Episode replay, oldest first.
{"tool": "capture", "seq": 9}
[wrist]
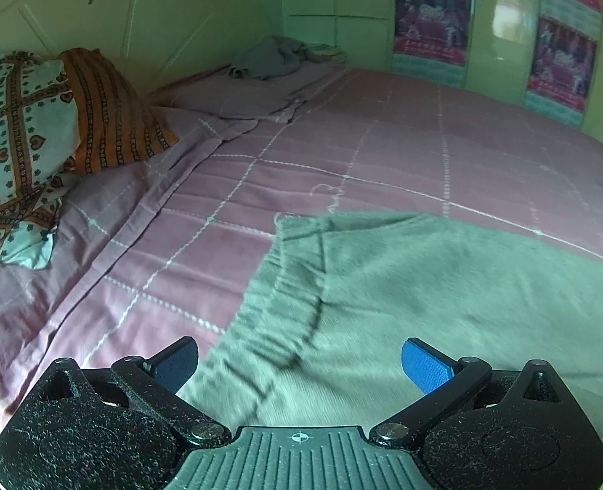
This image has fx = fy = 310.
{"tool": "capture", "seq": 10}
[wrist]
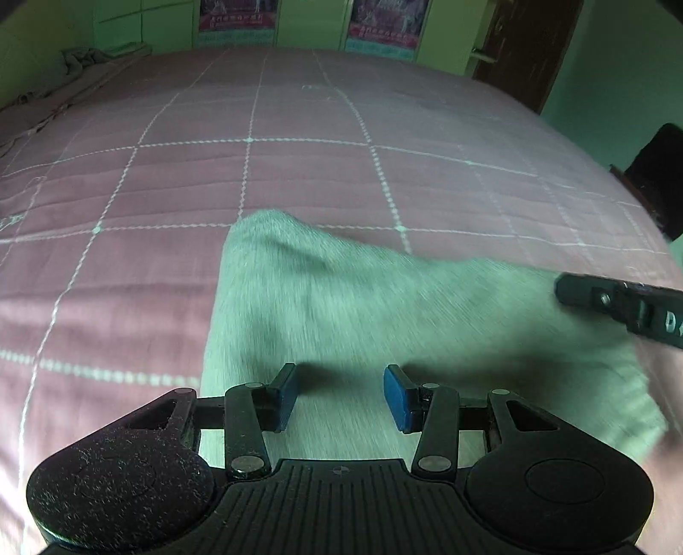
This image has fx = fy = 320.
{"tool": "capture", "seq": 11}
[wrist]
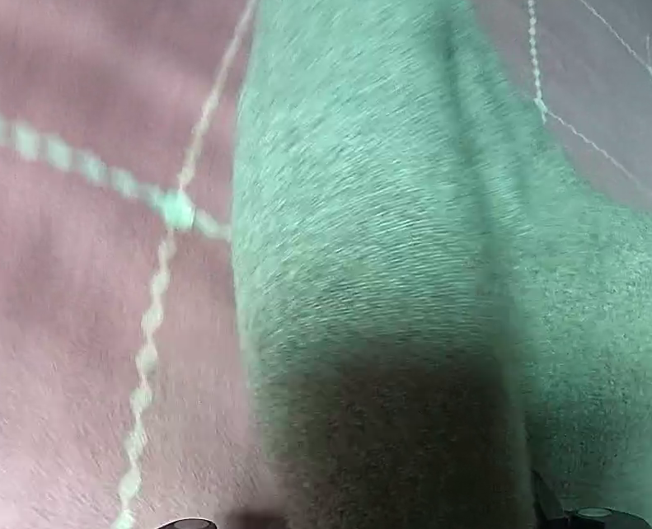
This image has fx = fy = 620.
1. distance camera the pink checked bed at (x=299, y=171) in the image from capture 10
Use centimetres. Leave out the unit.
28.9
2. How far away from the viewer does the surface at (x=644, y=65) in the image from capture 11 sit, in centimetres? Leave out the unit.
39.0
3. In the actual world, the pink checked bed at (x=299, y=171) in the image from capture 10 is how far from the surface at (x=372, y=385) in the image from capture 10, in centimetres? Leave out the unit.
22.4
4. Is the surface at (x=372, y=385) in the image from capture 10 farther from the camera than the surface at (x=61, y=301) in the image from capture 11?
Yes.
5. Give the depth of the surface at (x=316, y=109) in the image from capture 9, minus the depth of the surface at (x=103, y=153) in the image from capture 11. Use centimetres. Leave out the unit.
60.2
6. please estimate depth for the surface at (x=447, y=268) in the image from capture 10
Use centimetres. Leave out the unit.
18.6
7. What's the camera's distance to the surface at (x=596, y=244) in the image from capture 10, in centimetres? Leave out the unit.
32.5
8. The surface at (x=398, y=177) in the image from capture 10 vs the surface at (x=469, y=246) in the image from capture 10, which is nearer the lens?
surface at (x=469, y=246) in the image from capture 10
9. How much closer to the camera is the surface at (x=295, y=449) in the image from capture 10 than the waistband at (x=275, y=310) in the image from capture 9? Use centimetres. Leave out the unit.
16.0
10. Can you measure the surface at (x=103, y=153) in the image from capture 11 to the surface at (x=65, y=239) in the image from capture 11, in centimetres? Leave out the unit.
2.2
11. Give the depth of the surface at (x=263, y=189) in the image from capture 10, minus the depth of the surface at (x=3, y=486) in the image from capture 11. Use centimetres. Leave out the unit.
17.2
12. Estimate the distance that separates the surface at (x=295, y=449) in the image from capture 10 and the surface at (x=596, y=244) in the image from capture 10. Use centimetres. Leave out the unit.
44.4
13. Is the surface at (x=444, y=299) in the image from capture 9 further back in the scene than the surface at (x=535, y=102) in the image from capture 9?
No.
